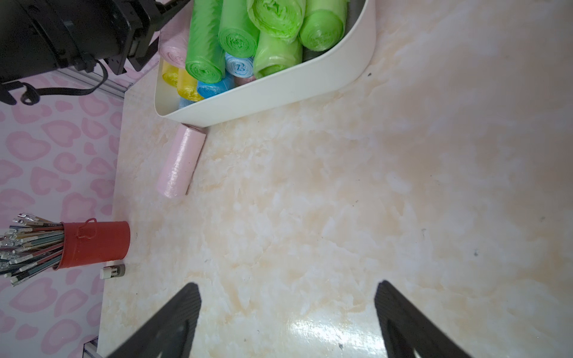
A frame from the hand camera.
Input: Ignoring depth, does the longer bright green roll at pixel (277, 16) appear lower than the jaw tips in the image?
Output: no
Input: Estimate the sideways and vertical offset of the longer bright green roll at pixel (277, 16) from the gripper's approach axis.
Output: left 0.8 cm, up 13.2 cm
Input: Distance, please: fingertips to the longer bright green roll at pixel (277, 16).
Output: 21.9 cm
